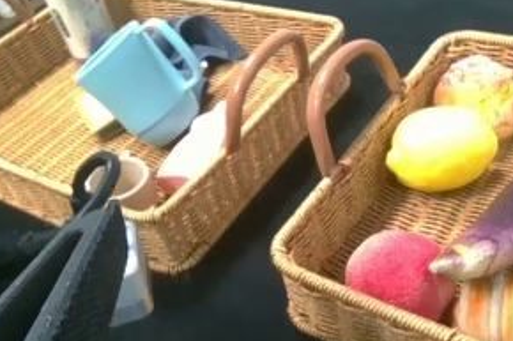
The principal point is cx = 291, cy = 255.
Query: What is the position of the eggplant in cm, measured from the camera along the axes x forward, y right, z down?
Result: (34.2, 12.7, -1.0)
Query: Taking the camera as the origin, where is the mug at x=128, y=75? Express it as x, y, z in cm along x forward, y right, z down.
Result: (53.6, -15.3, -16.9)
